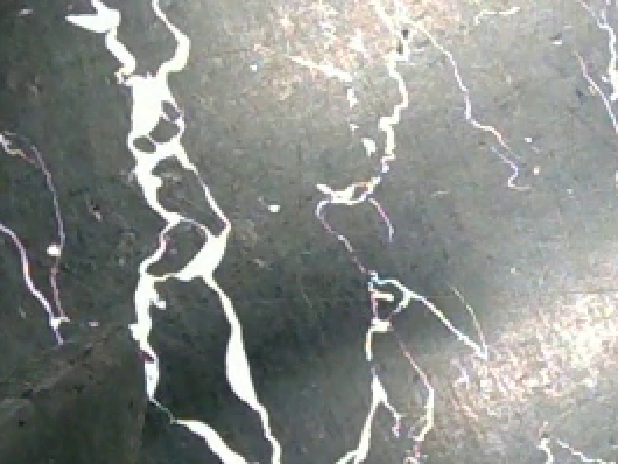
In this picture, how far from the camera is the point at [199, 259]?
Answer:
11.4 in
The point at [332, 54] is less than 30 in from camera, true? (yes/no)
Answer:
Yes
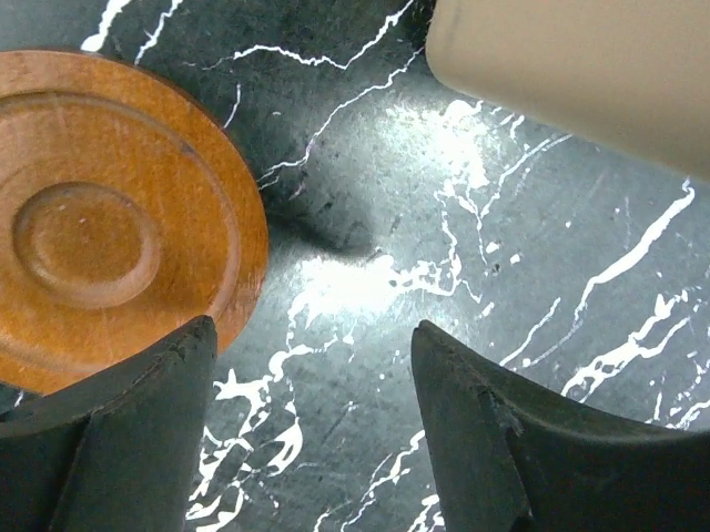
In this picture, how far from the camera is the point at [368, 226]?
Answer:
6.5 in
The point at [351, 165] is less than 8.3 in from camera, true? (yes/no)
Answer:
Yes
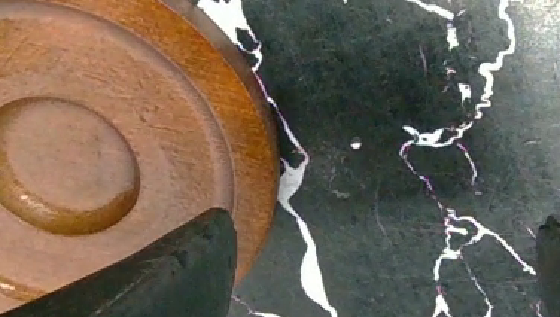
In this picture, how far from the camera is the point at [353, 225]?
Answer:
7.2 in
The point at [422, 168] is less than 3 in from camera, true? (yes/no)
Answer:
No
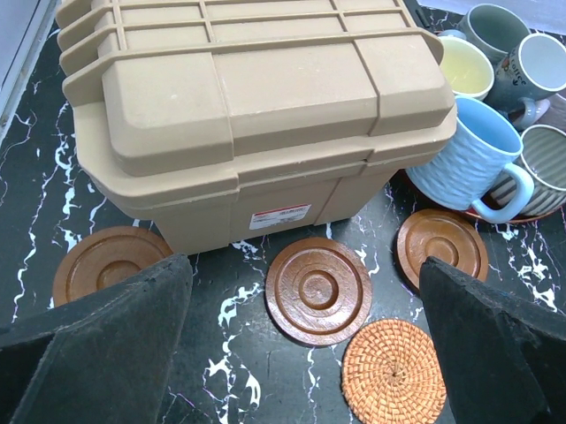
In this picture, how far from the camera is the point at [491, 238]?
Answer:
17.3 in
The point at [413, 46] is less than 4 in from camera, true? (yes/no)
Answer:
No
